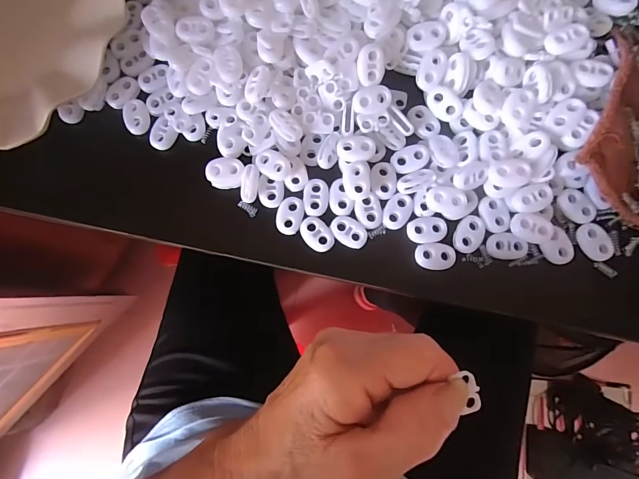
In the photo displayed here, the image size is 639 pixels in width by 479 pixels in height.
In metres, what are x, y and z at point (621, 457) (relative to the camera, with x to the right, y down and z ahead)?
(0.437, 0.316, 0.562)

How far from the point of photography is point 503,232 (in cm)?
22.0

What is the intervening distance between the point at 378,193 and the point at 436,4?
0.116 metres

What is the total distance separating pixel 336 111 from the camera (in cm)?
22.1

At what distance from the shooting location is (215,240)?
476mm

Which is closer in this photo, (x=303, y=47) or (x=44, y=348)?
(x=303, y=47)

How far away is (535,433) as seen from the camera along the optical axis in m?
0.615

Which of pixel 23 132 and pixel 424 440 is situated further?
pixel 23 132

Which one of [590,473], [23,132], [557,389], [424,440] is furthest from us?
[557,389]

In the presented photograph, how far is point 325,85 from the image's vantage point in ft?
0.716

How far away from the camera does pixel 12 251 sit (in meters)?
0.673

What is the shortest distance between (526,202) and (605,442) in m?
0.577

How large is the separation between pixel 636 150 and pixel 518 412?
0.316 metres

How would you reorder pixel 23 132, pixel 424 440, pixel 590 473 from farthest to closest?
pixel 590 473
pixel 23 132
pixel 424 440

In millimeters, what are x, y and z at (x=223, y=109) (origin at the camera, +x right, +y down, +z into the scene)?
(-59, -79, 223)

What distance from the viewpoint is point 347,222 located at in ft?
0.717

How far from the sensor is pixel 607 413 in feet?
1.919

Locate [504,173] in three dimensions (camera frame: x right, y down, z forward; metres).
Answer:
(0.102, -0.037, 0.211)

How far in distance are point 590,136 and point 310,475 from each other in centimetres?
22.1

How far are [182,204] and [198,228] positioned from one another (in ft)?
0.123

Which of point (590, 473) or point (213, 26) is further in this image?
point (590, 473)

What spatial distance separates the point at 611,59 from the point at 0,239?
2.797 feet

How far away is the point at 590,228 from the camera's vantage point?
22.1cm
